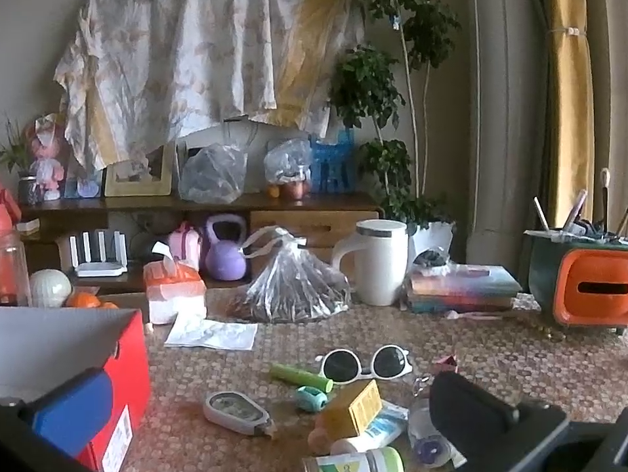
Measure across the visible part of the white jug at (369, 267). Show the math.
Physical size: about 14.2 cm
Endpoints: (367, 304), (372, 220)
Apparent size = sqrt((372 - 367)^2 + (304 - 220)^2) = 84 px
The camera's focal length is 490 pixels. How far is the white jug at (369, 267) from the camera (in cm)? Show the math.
Distance = focal length * physical size / apparent size = 490 * 14.2 / 84 = 82.8 cm
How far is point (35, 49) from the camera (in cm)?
201.9
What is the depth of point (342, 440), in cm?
40.7
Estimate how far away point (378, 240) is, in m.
0.789
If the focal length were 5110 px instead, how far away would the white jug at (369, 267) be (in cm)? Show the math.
Distance = focal length * physical size / apparent size = 5110 * 14.2 / 84 = 863.8 cm
